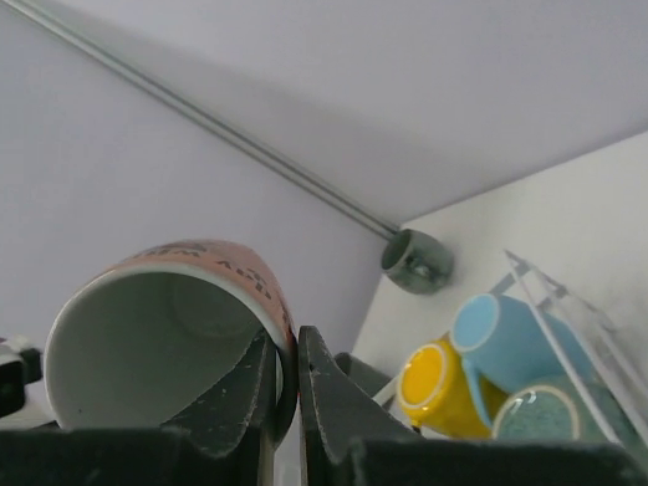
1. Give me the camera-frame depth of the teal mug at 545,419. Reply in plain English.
The range from the camera to the teal mug at 545,419 is 337mm.
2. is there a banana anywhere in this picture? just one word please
no
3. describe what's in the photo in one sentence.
a black gripper is at a pink mug with a pale inside, with yellow, light blue and greenish mugs by a white rack on the right and a dark grey-green mug further back on a white surface.
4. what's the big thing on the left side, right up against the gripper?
a pink mug
